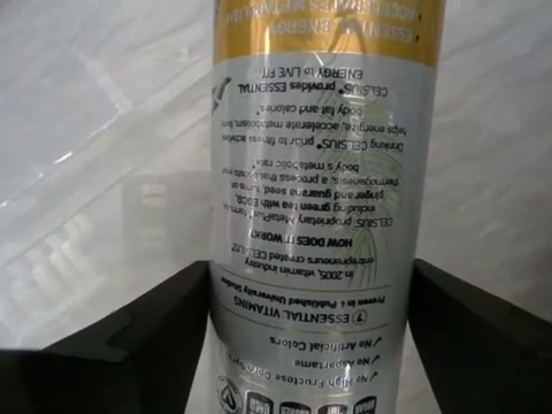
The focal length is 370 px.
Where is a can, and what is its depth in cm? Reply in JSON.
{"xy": [324, 62], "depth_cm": 6.9}
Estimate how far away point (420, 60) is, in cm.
7.4
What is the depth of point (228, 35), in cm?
7.9
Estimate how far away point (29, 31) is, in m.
0.119
